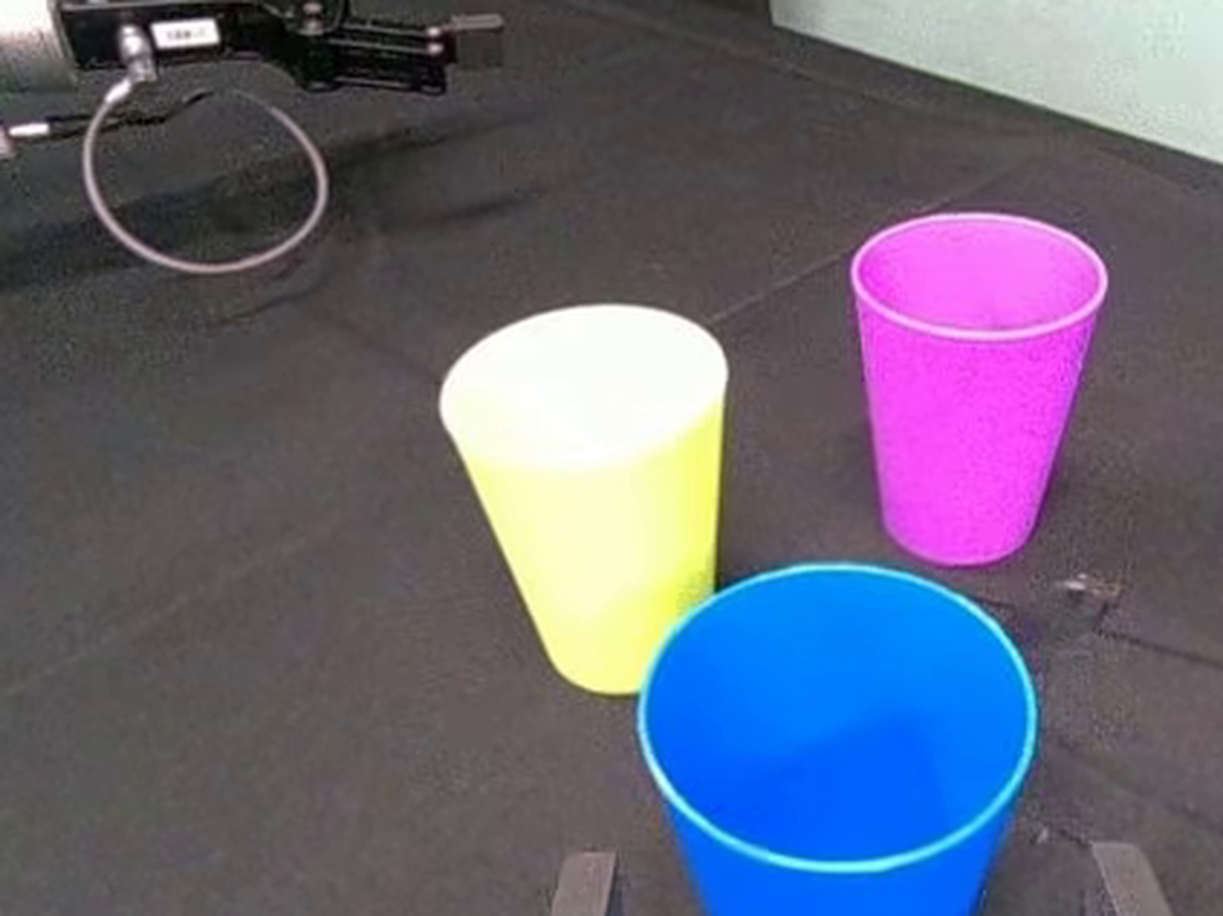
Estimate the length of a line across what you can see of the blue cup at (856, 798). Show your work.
Physical size ≈ 5.9 cm
Opposite edges: (689, 866), (1040, 724)
Size in the image = sqrt((1040 - 689)^2 + (866 - 724)^2) = 379 px
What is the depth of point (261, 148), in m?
0.569
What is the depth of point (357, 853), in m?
0.259
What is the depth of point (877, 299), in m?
0.306
